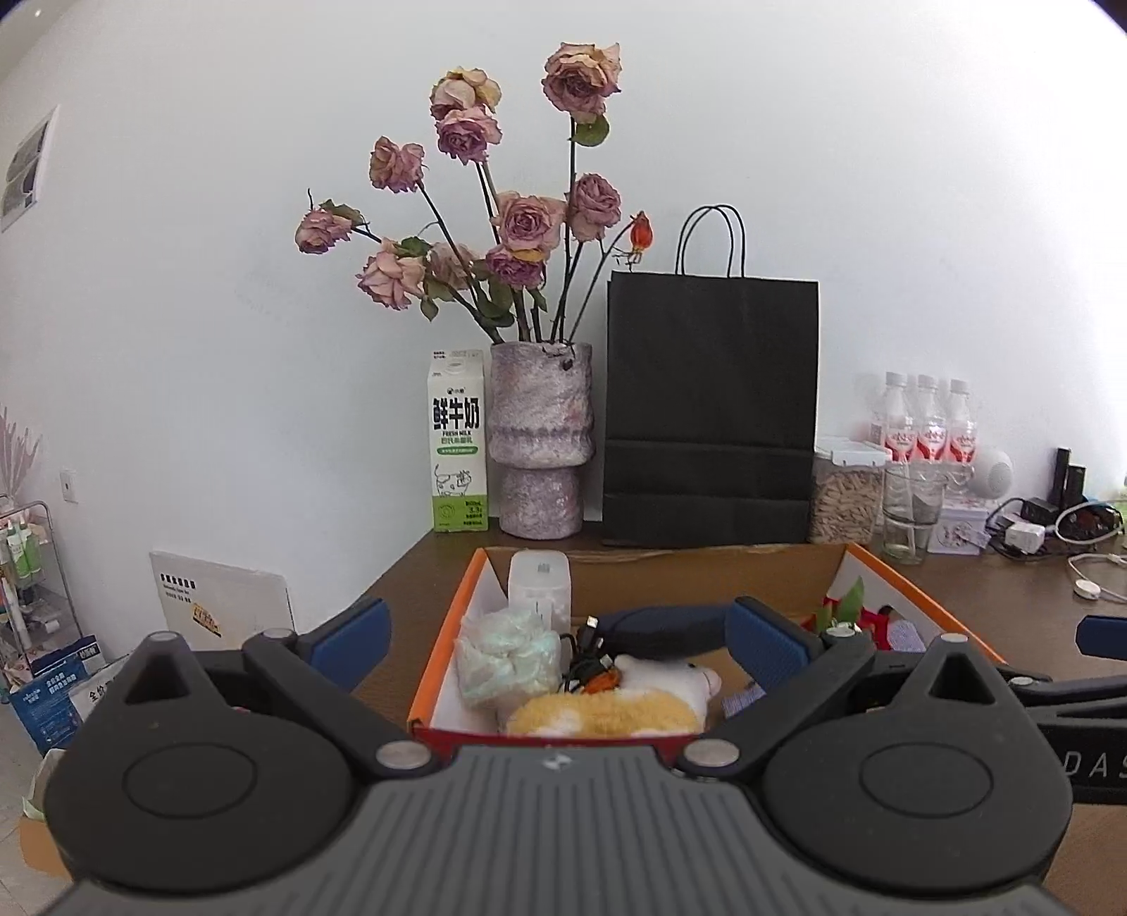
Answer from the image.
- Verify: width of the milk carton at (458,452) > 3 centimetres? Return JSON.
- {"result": true}
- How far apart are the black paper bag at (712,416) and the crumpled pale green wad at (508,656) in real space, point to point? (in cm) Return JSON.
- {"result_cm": 42.1}
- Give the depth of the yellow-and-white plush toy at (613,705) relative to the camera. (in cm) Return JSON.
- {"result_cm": 24.9}
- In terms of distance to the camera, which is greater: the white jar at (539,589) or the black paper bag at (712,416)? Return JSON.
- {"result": "black paper bag"}
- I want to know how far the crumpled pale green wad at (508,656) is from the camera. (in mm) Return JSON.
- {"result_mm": 275}
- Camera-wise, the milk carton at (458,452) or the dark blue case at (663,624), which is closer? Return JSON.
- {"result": "dark blue case"}
